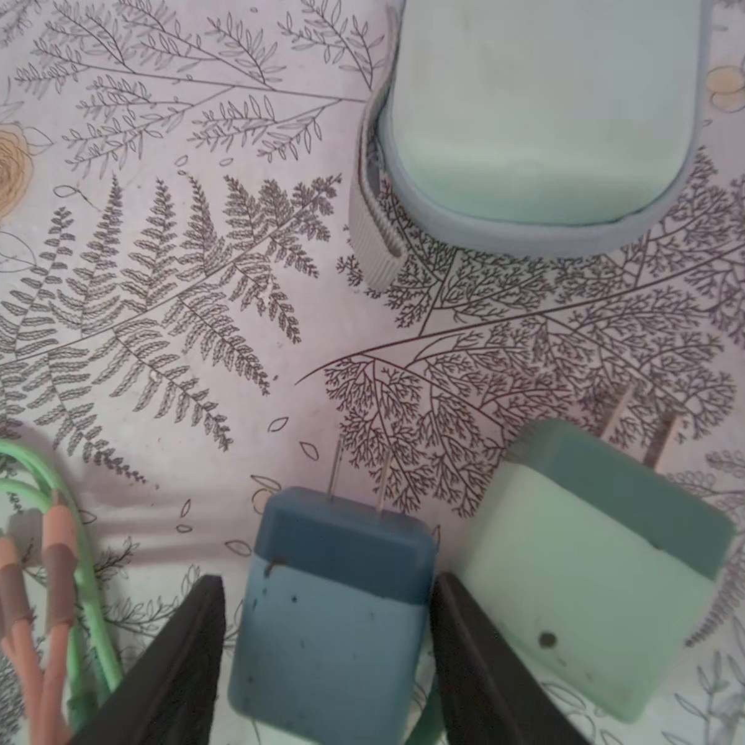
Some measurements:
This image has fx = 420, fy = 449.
how do i move the hand so it points straight at the mint plug seen at x=590, y=581, left/right and up/down
Measure in inches. Answer: 2.2 to the right, 0.5 up
Is the separation between the pale green case seen at x=539, y=109 and the tool tip below 9 inches? (yes/no) Answer: Yes
Depth to the mint plug seen at x=590, y=581, please. Measure in inches. Leave out the unit. Answer: 3.4
whats the distance to the blue cube plug seen at x=333, y=613 from the gripper fingers
Measure in inches. Leave out the unit. Answer: 0.2
